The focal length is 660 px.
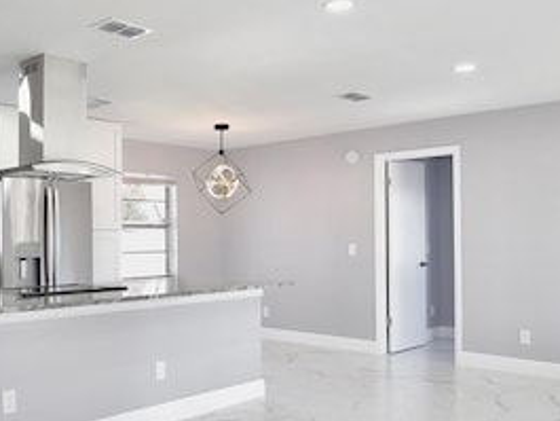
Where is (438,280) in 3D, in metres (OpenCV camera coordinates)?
(1.88, 0.86, 8.50)

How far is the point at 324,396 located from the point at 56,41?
10.8 ft

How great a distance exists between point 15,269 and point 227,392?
1902mm

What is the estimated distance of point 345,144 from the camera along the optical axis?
740 centimetres

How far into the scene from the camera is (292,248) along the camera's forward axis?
25.7ft

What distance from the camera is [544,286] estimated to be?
6132mm

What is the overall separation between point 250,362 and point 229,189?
2673mm

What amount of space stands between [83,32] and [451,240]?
20.0 ft

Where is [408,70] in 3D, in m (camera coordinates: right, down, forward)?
(0.84, -0.95, 4.69)

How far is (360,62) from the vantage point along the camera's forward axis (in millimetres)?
4402

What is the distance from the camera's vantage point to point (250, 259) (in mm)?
8200

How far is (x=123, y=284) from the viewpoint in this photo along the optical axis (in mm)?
5239

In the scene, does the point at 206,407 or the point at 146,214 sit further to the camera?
the point at 146,214

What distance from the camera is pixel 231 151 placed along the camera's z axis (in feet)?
27.5

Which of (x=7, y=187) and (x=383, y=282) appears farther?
(x=383, y=282)

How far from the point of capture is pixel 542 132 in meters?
6.17

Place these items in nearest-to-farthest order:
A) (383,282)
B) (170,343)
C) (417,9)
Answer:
(417,9) < (170,343) < (383,282)

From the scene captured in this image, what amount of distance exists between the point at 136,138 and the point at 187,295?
3379 millimetres

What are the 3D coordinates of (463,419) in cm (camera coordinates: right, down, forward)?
(119, 140, 465)

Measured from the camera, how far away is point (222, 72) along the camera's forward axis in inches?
177

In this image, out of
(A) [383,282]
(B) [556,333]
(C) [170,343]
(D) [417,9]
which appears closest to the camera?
(D) [417,9]

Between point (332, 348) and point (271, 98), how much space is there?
3.21 m

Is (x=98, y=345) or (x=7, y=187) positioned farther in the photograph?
(x=7, y=187)
